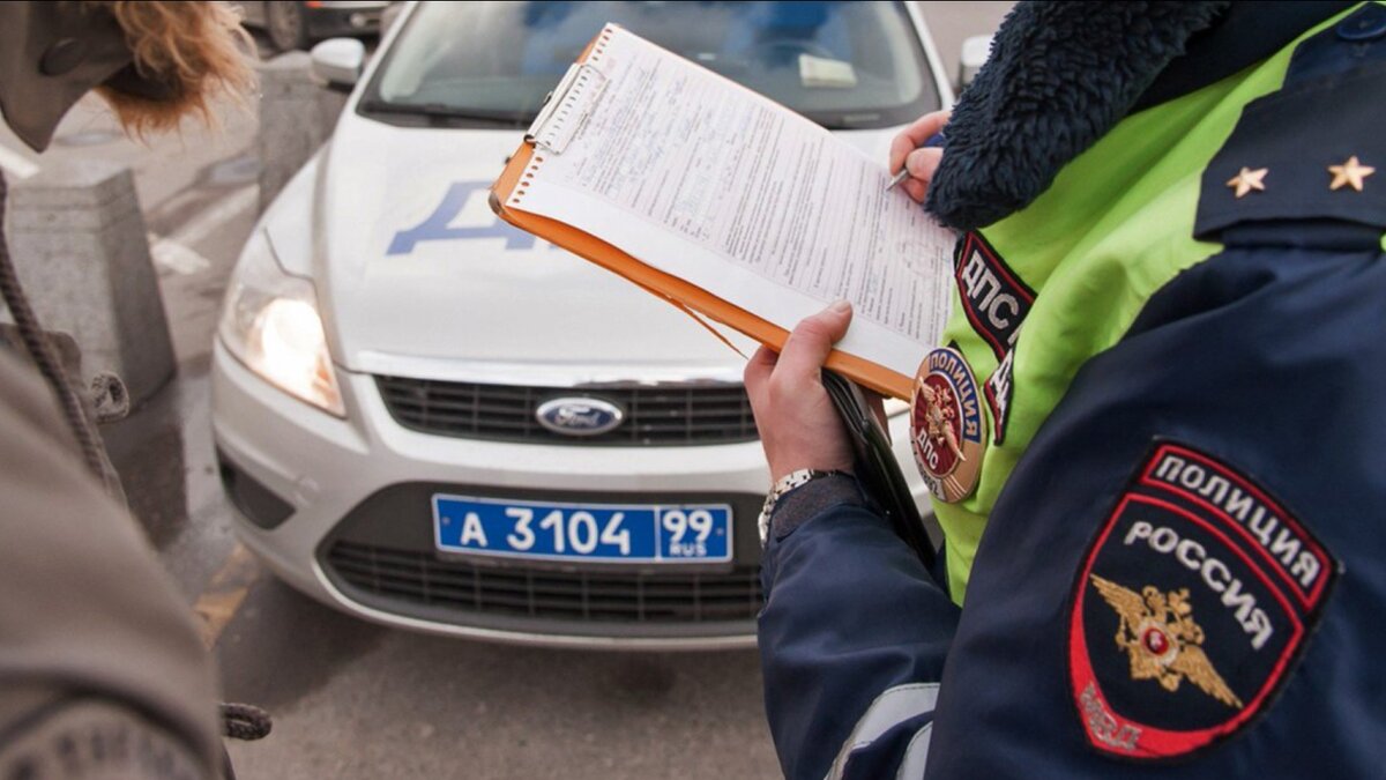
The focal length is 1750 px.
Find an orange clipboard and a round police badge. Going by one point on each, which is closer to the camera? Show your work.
Orange clipboard: at (668, 281), depth ≈ 101.1 cm
Round police badge: at (947, 425), depth ≈ 89.1 cm
Compare the depths: 89.1 < 101.1
Closer to the camera: round police badge
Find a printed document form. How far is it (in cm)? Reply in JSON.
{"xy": [742, 201], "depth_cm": 107.4}
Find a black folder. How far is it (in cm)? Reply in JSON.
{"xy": [879, 465], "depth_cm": 100.0}
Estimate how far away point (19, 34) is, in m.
0.936
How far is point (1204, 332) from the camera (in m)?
0.723
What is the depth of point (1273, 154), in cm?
73.9
